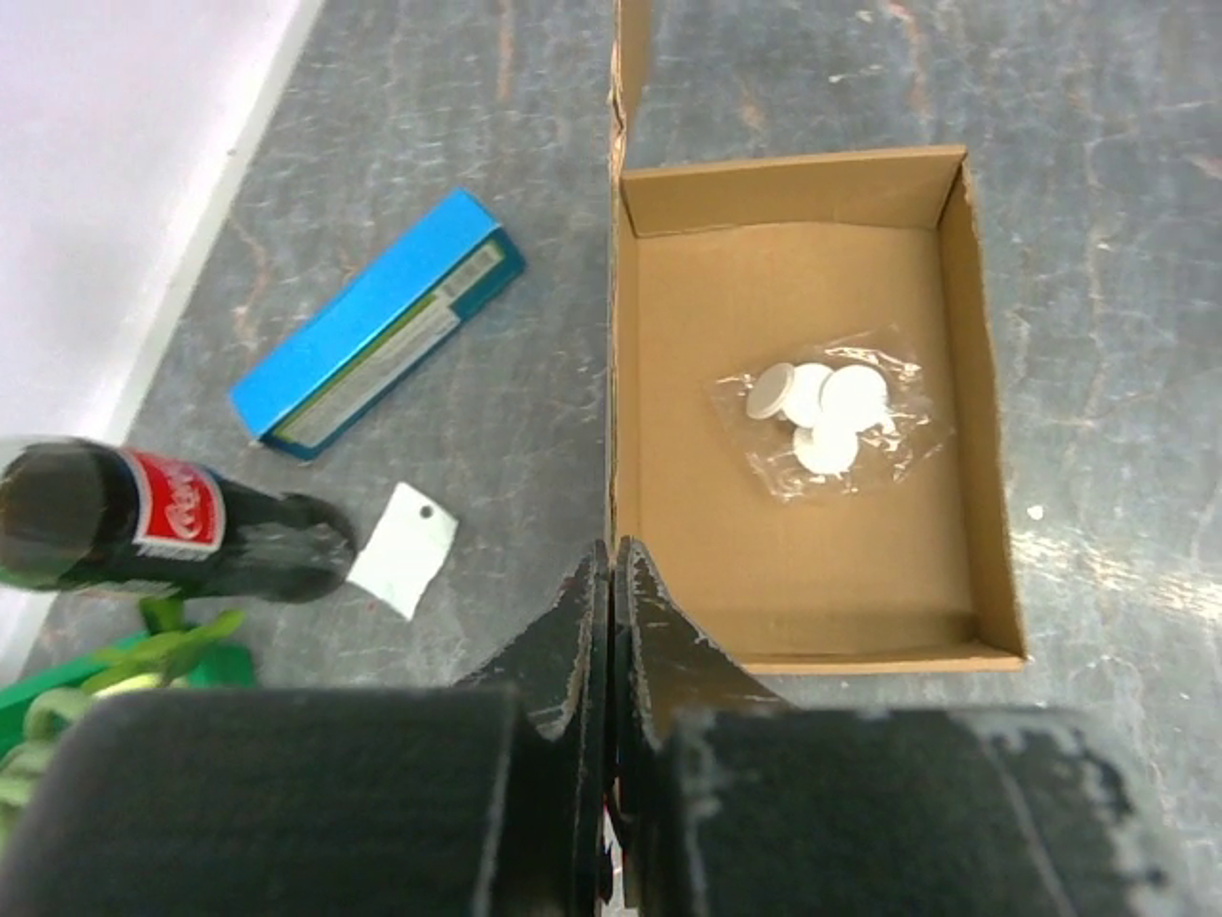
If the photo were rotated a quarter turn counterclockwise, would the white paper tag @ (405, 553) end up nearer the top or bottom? bottom
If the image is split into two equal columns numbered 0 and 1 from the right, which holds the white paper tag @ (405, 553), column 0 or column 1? column 1
